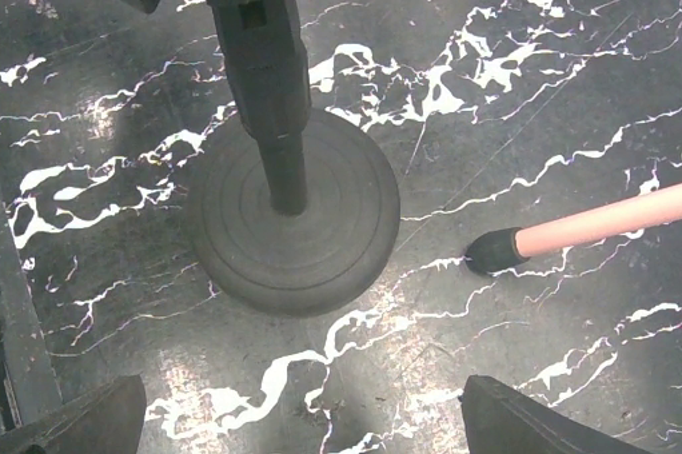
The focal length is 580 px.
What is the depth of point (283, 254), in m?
0.301
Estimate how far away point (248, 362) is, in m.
0.294
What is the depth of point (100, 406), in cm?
11.9
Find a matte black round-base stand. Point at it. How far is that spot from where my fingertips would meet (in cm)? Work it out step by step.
Where the fingertips would meet: pixel (301, 387), depth ≈ 14.9 cm
Matte black round-base stand: pixel (294, 187), depth ≈ 25.9 cm
Ahead = object depth − fingertip depth = 25.9 − 14.9 = 11.0 cm
Right of the fingertips ≈ -0.5 cm
Down from the fingertips ≈ -7.5 cm
Distance = √(ahead² + right² + down²) = √(11.0² + (-0.5)² + (-7.5)²) = 13.3 cm
